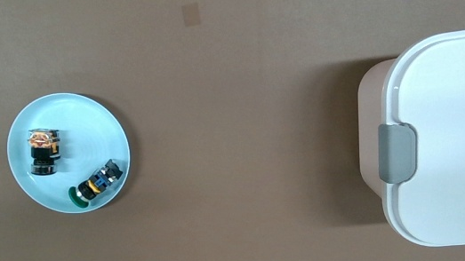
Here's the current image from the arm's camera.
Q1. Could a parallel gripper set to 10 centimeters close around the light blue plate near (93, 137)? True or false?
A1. false

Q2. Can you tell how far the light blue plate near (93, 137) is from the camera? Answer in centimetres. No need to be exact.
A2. 52

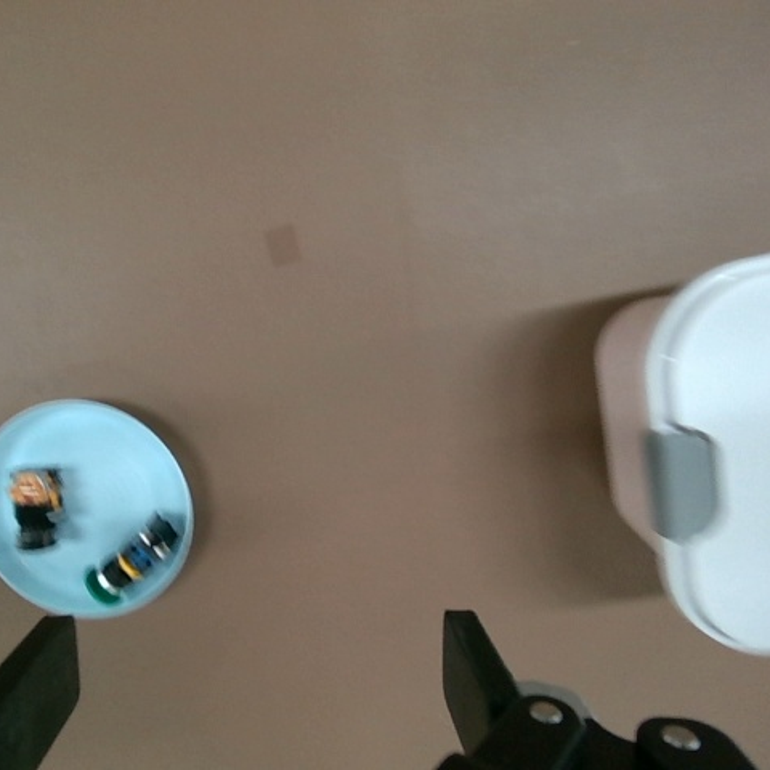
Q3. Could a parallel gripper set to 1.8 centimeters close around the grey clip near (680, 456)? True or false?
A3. false

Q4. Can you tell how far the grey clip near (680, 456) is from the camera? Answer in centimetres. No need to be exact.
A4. 35

